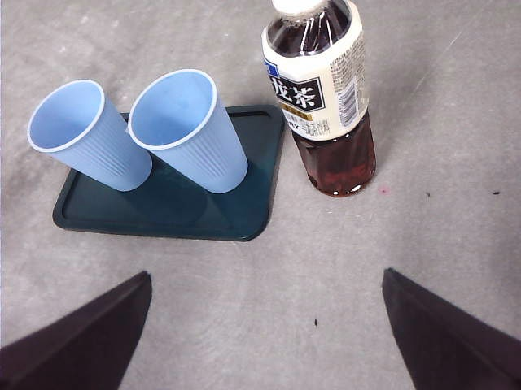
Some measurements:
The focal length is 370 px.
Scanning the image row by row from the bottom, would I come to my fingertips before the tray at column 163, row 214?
Yes.

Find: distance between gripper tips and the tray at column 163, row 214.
Measured at the fingertips, my distance to the tray at column 163, row 214 is 29 cm.

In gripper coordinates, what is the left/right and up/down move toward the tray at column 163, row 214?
The in-plane displacement from the gripper axis to the tray at column 163, row 214 amounts to 11 cm left and 9 cm down.

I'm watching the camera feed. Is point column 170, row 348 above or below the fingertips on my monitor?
Point column 170, row 348 appears below the fingertips in the photo.

